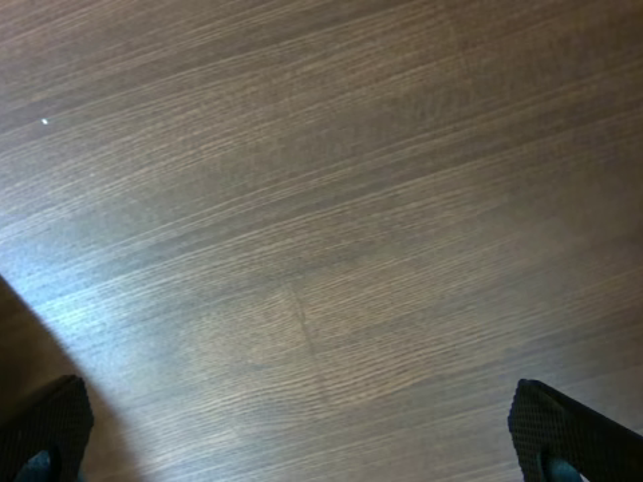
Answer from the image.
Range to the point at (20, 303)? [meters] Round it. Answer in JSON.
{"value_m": 0.32}
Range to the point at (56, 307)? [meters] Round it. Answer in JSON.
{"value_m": 0.32}
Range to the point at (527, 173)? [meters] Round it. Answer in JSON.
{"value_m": 0.31}
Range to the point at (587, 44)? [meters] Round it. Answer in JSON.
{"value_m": 0.31}
